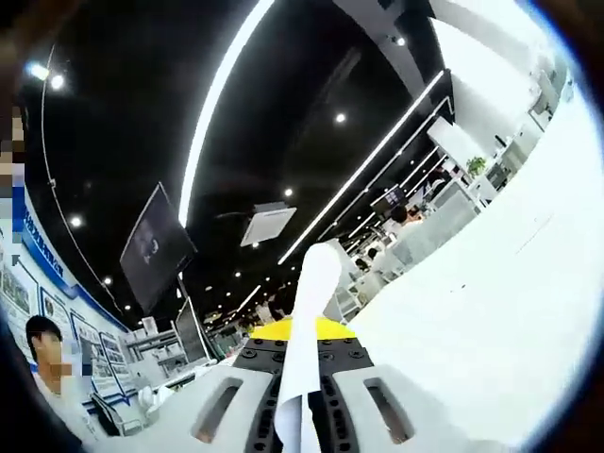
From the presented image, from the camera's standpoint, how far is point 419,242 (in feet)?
3.13

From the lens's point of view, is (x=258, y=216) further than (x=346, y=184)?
No

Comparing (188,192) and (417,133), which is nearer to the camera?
(188,192)

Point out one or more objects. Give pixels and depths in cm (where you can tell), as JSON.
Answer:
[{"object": "hanging monitor", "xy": [156, 245], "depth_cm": 67.6}, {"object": "ceiling vent", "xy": [264, 224], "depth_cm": 349.8}, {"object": "person", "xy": [52, 377]}, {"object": "broad white sheet", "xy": [491, 311]}]

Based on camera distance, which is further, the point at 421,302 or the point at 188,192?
the point at 188,192

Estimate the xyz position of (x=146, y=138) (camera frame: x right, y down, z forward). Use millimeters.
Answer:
(-1694, -991, 1498)

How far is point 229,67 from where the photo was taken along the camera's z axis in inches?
44.09

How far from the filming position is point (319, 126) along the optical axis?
2.77 metres

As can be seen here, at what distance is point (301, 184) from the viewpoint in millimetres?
3707

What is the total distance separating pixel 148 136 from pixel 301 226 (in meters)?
4.00

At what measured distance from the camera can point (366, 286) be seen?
10.945 ft

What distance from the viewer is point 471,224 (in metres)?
0.65

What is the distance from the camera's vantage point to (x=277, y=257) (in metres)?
5.61

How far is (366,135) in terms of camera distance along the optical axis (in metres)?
3.42

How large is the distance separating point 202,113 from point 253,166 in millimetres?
1431

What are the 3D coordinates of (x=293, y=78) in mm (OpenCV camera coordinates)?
(-101, -1809, 1892)

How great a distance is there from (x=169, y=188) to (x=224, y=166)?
2.698ft

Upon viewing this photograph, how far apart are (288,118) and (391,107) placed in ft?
7.12
